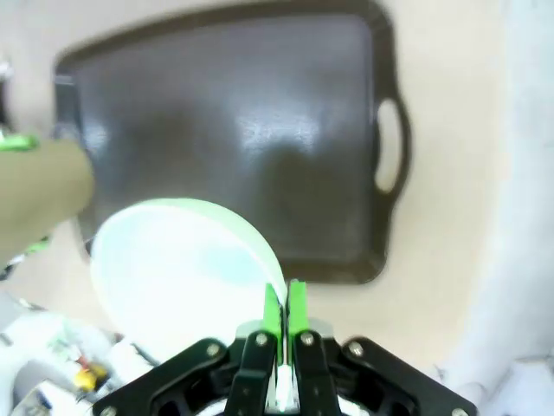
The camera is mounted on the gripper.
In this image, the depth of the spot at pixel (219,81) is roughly 29.5 cm.
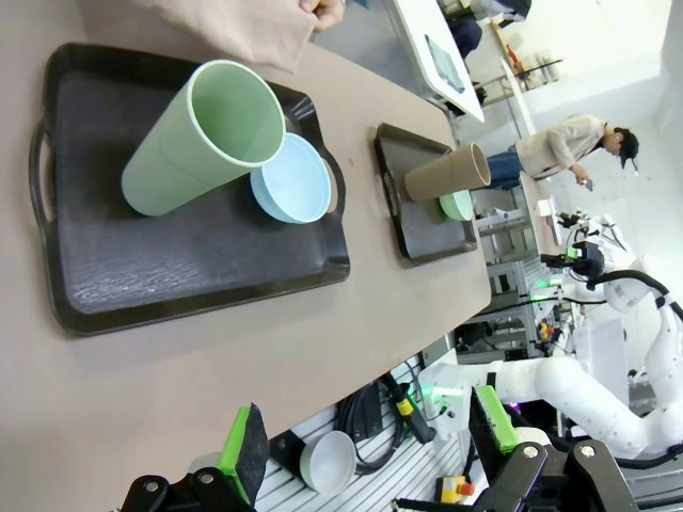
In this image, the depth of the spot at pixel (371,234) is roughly 64.9 cm.
